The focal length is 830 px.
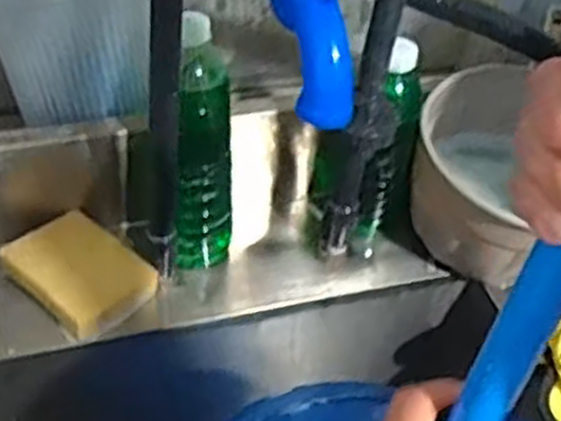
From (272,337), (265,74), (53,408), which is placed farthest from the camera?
(265,74)

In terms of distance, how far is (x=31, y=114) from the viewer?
2.152 feet

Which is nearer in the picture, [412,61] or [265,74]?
[412,61]

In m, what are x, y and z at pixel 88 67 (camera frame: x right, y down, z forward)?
(-0.142, -0.106, 0.608)

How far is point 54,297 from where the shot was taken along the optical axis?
603 mm

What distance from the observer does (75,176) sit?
652 mm

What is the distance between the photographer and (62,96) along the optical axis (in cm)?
62.7

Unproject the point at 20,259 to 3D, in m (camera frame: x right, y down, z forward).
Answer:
(-0.198, 0.037, 0.623)

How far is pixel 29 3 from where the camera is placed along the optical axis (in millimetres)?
559

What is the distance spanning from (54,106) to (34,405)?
9.18 inches

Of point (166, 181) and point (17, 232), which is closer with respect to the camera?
point (166, 181)

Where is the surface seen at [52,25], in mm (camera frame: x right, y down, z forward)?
(-160, -129, 576)

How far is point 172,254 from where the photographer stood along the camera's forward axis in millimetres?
639

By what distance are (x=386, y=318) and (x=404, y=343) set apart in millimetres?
29

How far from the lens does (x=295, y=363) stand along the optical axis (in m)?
0.729

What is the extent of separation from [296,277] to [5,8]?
31.9 centimetres

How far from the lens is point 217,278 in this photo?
687 mm

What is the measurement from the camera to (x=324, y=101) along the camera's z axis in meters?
0.297

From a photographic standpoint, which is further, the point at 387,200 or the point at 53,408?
the point at 387,200

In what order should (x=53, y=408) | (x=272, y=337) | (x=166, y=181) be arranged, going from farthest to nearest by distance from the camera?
(x=272, y=337), (x=53, y=408), (x=166, y=181)

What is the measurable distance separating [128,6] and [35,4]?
0.063 metres

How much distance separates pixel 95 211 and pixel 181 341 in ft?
0.422

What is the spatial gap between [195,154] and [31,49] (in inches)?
5.53
